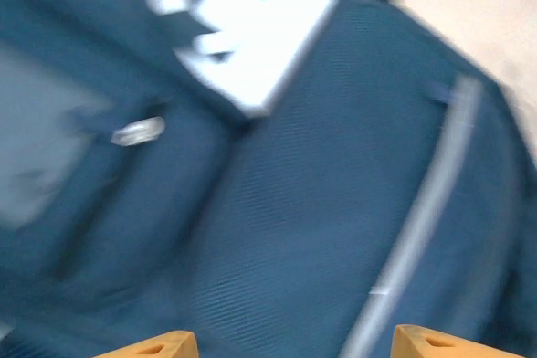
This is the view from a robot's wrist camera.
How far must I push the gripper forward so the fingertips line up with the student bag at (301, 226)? 11.0 centimeters along the approach axis.
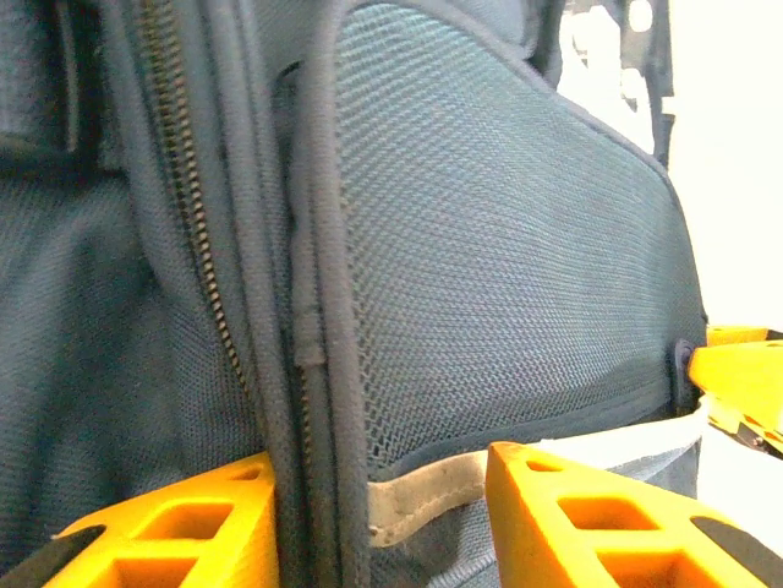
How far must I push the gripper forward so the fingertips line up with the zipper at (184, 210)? 0.8 centimeters along the approach axis.
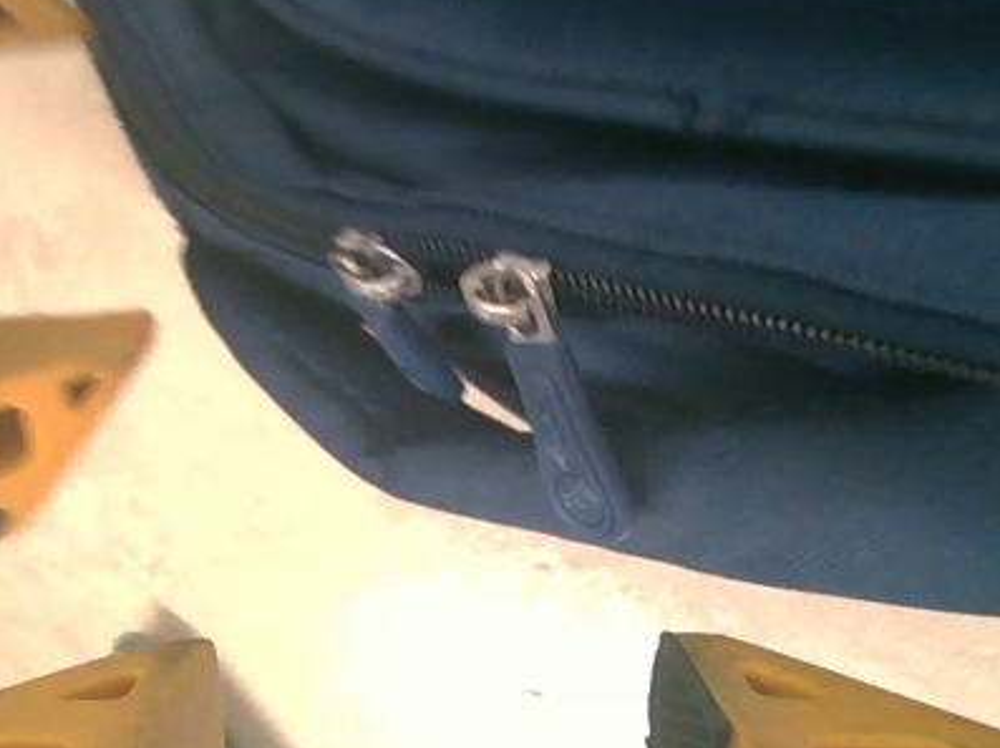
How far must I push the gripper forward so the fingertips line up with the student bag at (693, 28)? 7.2 centimeters along the approach axis.
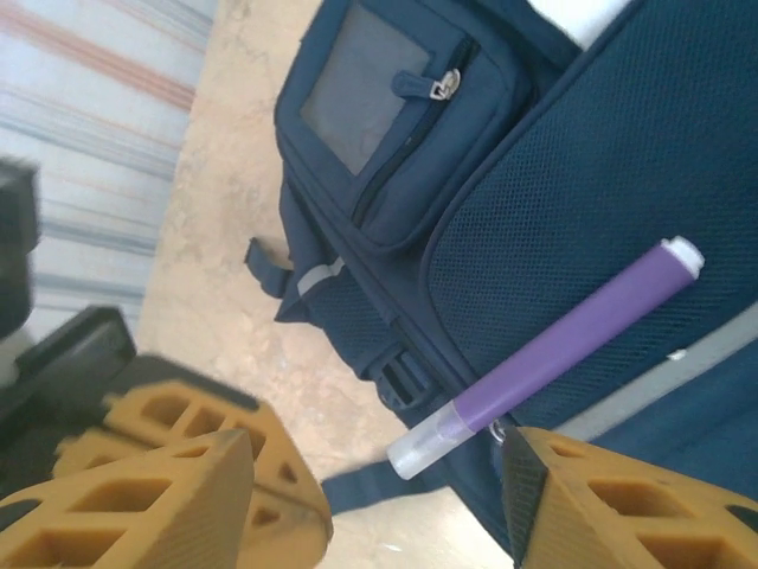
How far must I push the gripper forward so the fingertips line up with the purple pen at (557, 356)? 6.8 centimeters along the approach axis.
